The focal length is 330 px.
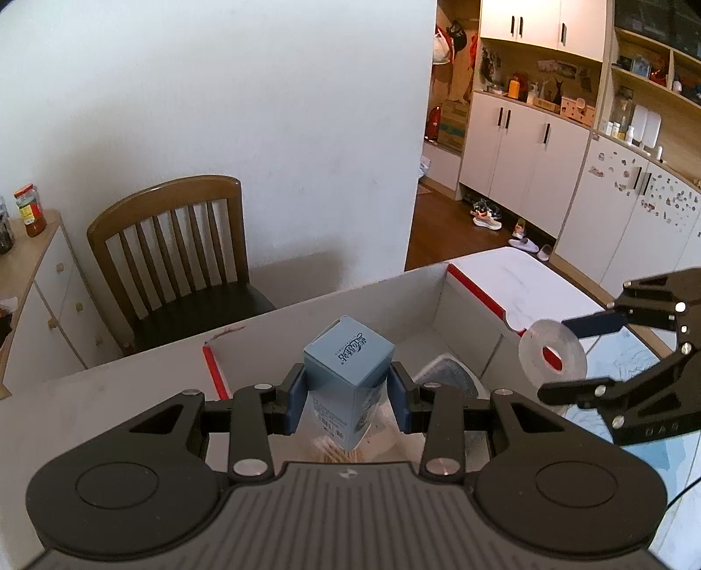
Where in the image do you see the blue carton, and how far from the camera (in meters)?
(345, 373), 0.125 meters

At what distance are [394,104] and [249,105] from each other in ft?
1.66

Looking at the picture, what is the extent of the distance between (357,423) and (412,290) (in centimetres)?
23.1

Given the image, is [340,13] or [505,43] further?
[505,43]

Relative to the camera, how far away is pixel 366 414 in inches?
5.81

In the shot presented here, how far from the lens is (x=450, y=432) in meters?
0.07

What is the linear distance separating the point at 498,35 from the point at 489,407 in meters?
2.56

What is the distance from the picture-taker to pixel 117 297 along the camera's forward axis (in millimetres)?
757

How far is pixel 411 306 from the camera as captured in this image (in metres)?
0.38

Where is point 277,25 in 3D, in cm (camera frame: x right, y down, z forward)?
(-18.8, -73.5, 66.5)

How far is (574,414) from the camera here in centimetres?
31.9

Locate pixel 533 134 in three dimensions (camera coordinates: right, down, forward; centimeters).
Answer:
(124.3, -104.1, 172.5)

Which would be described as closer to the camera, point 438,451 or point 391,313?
point 438,451

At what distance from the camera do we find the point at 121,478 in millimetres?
48

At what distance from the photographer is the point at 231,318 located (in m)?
0.88

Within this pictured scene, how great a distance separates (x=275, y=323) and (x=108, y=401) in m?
0.25

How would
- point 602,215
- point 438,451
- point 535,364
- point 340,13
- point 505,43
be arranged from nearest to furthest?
point 438,451, point 535,364, point 340,13, point 602,215, point 505,43

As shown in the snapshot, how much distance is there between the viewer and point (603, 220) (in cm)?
149.0
